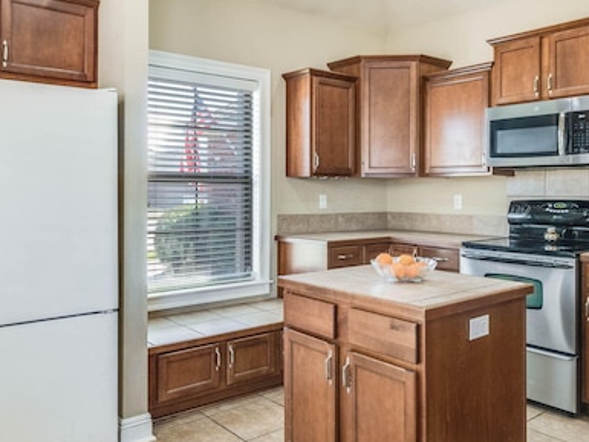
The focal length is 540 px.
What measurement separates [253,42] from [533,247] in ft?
8.46

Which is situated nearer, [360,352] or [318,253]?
[360,352]

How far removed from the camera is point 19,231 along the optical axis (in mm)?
2485

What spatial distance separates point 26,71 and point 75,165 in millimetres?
617

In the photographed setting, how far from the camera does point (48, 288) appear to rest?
101 inches

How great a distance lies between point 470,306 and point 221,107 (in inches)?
110

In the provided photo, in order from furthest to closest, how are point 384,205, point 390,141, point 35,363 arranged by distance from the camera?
point 384,205 → point 390,141 → point 35,363

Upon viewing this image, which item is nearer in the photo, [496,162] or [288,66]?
[496,162]

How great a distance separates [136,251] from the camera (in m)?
2.94

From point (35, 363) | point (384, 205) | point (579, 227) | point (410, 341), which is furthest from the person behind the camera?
point (384, 205)

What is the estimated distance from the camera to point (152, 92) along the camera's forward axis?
12.4 feet

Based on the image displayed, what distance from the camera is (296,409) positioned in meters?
2.32

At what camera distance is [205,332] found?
3.47 m

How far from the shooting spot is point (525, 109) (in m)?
3.56

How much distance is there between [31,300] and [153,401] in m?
1.04

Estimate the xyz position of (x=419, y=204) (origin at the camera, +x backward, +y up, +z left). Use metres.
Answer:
(-4.87, 0.15, -1.15)

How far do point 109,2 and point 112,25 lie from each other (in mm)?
134

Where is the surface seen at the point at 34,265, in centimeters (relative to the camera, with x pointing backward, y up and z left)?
(-252, -20, 115)

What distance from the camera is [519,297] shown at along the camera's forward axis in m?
2.05

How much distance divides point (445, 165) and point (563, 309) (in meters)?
1.51

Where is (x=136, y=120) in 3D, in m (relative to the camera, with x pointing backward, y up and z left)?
(-2.91, 0.53, 0.82)

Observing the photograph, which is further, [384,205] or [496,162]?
[384,205]

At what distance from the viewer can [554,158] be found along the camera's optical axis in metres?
3.40
